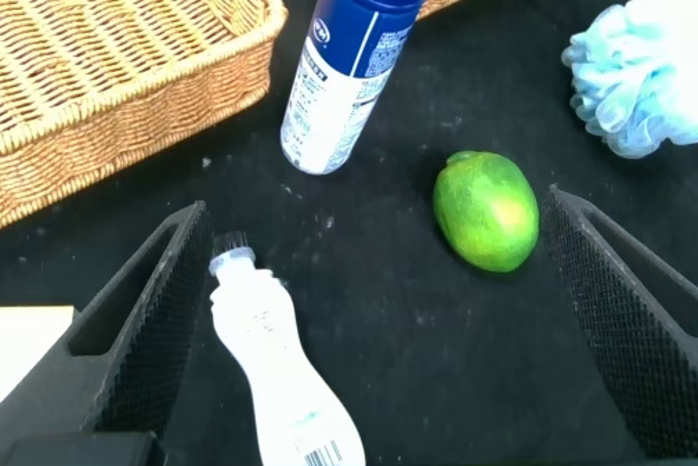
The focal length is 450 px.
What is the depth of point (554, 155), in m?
0.38
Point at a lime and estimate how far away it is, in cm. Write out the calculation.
Position in the image: (484, 198)
Endpoints: (485, 152), (485, 268)
Span in pixels = 268 − 152 = 116 px
Actual span ≈ 7.5 cm
Depth = focal length × actual span / span in pixels = 450 × 7.5 / 116 = 29.1 cm
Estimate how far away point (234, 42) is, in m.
0.26
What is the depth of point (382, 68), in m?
0.23
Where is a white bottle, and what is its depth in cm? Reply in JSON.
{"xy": [307, 432], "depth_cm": 21.3}
